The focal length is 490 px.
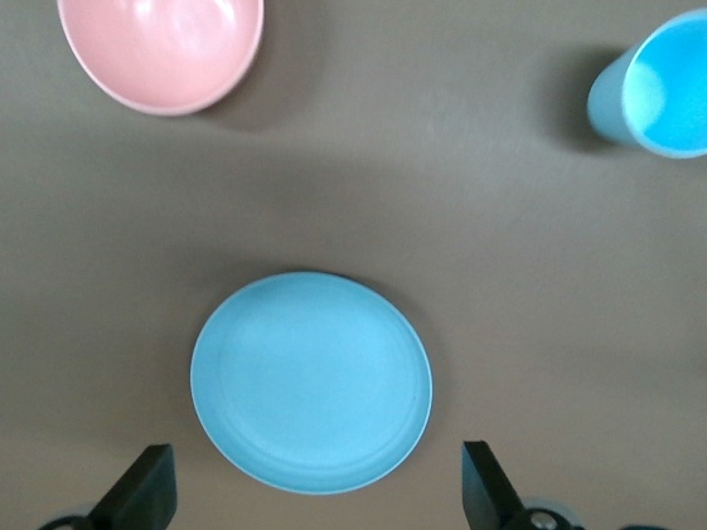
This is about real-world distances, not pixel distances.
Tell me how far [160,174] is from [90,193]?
2.55 inches

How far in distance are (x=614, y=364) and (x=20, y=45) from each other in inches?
21.26

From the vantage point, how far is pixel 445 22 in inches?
13.87

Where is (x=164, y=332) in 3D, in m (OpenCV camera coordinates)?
(-0.166, 0.060, 0.426)

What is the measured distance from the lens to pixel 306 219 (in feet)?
1.289

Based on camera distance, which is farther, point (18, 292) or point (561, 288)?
point (18, 292)

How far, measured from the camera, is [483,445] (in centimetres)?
14.2

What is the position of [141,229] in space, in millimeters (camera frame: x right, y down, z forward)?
(-177, -29, 406)

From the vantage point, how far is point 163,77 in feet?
1.216

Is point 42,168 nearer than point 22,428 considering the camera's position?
Yes

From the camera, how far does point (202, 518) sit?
467 mm

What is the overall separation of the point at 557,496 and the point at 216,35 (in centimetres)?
47.9

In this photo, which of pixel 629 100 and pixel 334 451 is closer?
pixel 629 100

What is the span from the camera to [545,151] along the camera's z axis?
0.366m

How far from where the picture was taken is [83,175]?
40.0 cm

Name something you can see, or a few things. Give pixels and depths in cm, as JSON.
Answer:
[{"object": "blue cup", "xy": [673, 83], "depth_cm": 33.6}, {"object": "blue plate", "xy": [311, 382], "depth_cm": 42.2}]

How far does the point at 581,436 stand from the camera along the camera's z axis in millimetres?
414

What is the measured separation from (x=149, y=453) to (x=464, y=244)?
296 millimetres
